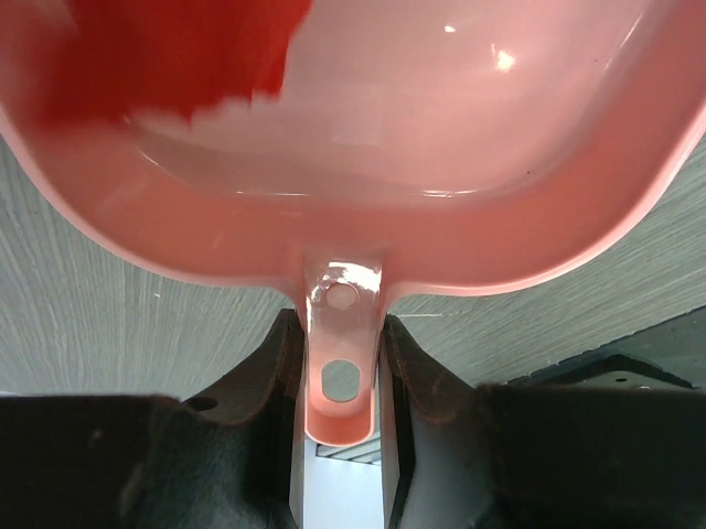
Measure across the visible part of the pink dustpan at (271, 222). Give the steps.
True size: about 13.0 cm
Edge pixels: (72, 222), (637, 222)
Size in pixels = 637 - 72 = 565 px
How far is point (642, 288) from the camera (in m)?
0.17
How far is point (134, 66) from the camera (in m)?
0.10
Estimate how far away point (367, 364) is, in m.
0.14
